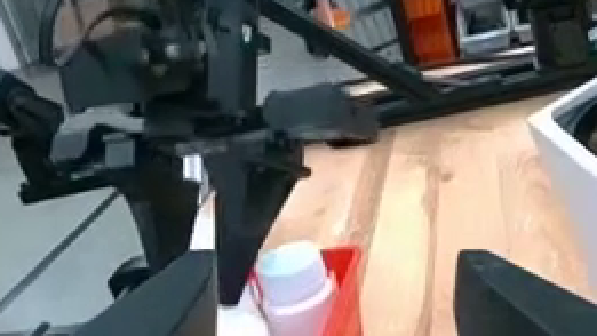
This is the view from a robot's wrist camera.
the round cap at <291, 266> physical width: 3 centimetres
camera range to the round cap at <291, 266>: 37 centimetres
